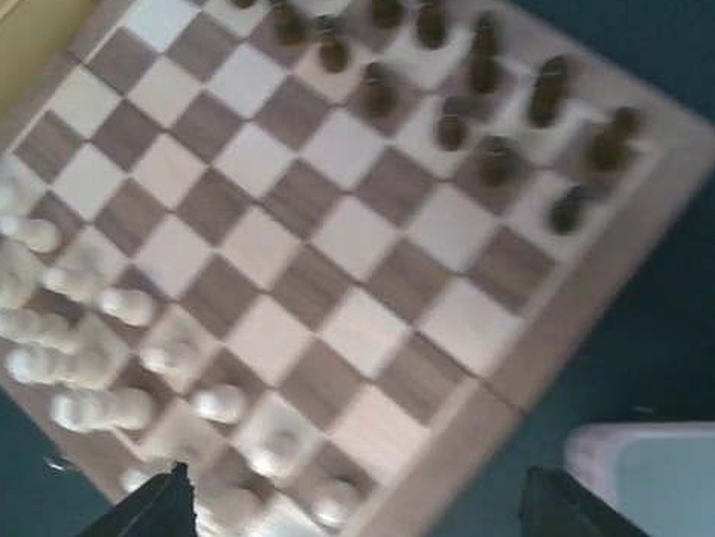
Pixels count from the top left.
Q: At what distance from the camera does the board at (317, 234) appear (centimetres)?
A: Around 26.6 centimetres.
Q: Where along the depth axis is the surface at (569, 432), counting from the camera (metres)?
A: Around 0.256 metres.
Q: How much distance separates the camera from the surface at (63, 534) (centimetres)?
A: Around 27.6 centimetres.
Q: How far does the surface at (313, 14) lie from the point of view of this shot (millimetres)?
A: Around 291 millimetres.
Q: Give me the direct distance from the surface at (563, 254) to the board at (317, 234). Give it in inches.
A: Around 4.1 inches.
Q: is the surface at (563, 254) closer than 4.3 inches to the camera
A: No.
